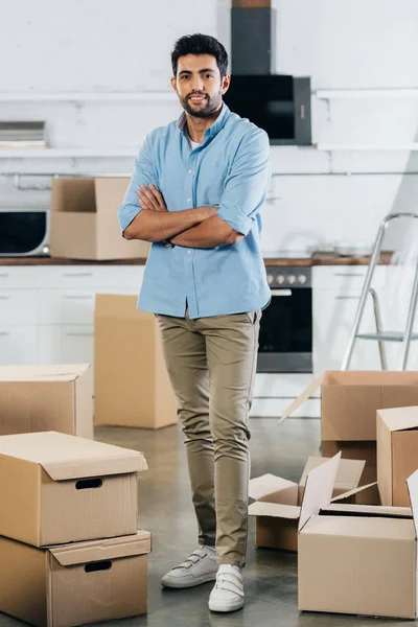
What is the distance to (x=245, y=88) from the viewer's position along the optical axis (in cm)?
986

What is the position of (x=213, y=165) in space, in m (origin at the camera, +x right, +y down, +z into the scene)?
(0.01, -0.42, 4.50)

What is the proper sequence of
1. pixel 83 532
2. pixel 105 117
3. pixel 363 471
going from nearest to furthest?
pixel 83 532, pixel 363 471, pixel 105 117

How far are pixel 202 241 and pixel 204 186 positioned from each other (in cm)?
20

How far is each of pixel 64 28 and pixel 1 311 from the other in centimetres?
204

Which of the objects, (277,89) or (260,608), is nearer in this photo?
(260,608)

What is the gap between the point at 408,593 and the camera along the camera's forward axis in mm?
4251

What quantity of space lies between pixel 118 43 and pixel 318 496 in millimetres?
6129

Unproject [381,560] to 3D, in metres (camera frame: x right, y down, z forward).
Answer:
(0.46, 0.66, 4.22)

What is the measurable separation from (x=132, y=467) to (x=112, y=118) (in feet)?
20.7

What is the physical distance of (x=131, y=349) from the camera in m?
8.75

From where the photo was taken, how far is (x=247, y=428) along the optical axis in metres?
4.51

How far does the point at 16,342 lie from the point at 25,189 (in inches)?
54.6

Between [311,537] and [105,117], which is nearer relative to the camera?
[311,537]

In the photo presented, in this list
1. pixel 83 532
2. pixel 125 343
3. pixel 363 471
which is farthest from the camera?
pixel 125 343

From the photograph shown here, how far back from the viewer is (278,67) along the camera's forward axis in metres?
10.1

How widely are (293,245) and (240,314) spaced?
5.84 metres

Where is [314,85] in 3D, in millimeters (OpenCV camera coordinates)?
(672, -1462, 10130)

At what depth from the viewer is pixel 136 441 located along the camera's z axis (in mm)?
8170

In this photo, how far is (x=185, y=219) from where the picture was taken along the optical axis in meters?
4.46

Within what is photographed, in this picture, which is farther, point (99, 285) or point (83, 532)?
point (99, 285)

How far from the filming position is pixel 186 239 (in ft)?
14.7

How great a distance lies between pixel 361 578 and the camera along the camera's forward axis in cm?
427
